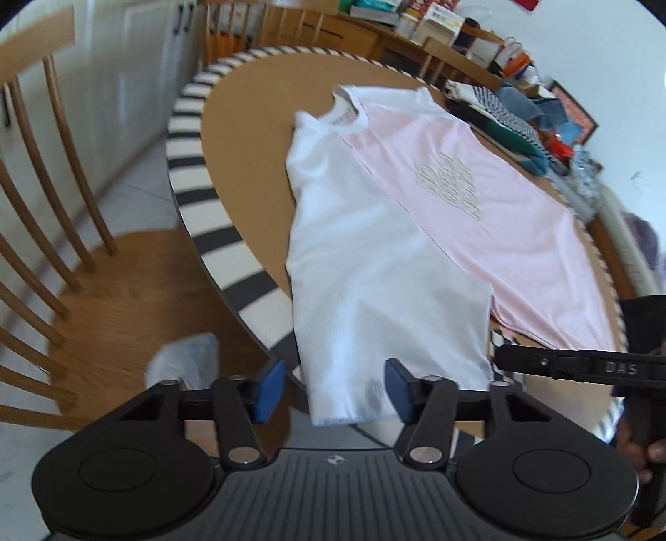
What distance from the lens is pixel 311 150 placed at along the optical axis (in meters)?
0.30

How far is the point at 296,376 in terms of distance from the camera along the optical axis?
0.592 feet

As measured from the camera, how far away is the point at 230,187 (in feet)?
0.79

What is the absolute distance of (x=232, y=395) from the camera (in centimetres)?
9.1

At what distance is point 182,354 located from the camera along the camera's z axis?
45.9cm

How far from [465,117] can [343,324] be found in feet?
2.15

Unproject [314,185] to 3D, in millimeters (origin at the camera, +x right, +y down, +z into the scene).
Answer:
(-18, -94, 270)

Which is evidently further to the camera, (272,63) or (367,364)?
(272,63)

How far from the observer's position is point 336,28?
86.1cm

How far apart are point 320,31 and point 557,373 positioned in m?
1.28

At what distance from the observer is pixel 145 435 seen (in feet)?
0.19

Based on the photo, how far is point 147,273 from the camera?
0.50 m

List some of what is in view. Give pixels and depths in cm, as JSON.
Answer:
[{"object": "round wooden table", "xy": [250, 137], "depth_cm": 28.8}, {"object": "wooden chair", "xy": [125, 291], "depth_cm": 47.0}]

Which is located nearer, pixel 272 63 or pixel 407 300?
pixel 407 300

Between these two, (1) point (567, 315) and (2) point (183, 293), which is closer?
(1) point (567, 315)

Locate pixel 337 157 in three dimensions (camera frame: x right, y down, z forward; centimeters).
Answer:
(0.4, -13.9, 30.6)

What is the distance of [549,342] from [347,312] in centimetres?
25.3

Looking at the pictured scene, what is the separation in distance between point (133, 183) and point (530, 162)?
150.8 cm
